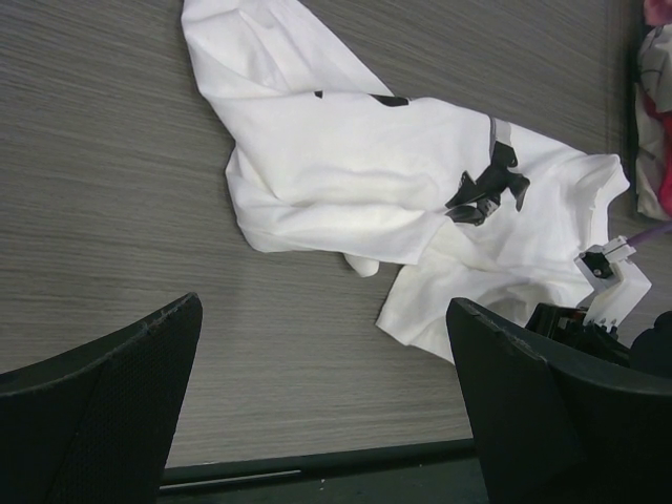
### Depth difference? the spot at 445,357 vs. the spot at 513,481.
Approximately 12.8 inches.

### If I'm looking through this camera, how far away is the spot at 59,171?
Close to 11.0 inches.

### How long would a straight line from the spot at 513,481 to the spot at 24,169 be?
Straight line: 12.7 inches.

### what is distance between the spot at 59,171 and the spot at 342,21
11.0 inches

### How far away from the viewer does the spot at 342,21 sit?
15.3 inches.

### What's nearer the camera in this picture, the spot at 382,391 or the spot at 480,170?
The spot at 382,391 is closer to the camera.

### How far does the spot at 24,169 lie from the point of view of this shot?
Its depth is about 10.6 inches.

